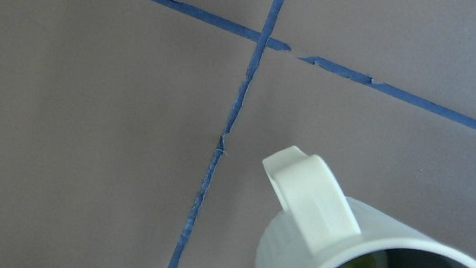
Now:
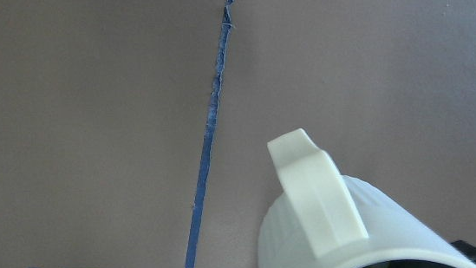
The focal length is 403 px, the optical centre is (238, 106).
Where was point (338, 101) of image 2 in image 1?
hidden
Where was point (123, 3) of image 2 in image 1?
[132, 115]
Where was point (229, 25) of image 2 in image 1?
[222, 151]
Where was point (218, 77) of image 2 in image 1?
[201, 194]
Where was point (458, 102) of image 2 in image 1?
hidden
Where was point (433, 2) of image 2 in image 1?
[409, 165]
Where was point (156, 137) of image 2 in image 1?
[133, 236]
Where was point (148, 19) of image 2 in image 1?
[151, 133]
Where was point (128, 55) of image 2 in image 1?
[125, 161]
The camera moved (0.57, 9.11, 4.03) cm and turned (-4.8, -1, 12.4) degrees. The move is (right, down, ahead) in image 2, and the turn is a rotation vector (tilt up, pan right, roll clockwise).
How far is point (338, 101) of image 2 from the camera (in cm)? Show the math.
In image 1: hidden, so can't triangulate
Depth ~ 41.7 cm
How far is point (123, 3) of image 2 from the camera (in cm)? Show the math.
In image 1: (132, 115)
Lens distortion: small
With the camera's turn undone = (132, 115) rotated by (4.8, 1, -12.4) degrees = (140, 103)
Shift in y = 103 - 3 = 100 px
Pixels from centre = 103 - 106 = -3 px
Depth = (focal length * move down - pixels from centre * move ahead) / shift = (403 * 9.11 - (-3) * 4.03) / 100 = (3671.33 - (-12.09)) / 100 = 3683.42 / 100 = 36.8 cm
